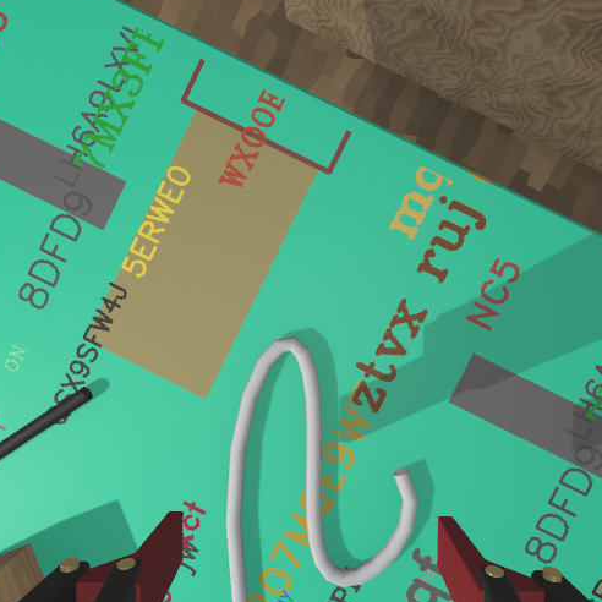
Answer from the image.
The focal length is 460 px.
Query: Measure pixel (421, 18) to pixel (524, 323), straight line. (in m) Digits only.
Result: 0.649
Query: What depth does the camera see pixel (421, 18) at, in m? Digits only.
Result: 0.676
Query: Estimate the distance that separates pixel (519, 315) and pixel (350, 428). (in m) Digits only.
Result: 0.086
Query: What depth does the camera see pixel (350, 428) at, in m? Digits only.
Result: 0.196
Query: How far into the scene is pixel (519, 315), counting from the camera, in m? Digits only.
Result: 0.192
